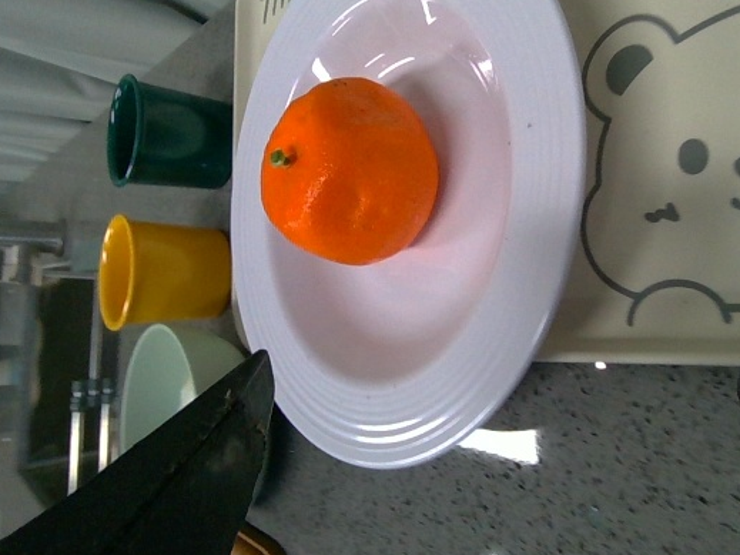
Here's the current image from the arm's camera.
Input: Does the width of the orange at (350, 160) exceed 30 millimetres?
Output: Yes.
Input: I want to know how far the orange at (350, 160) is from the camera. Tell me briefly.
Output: The depth is 204 millimetres.
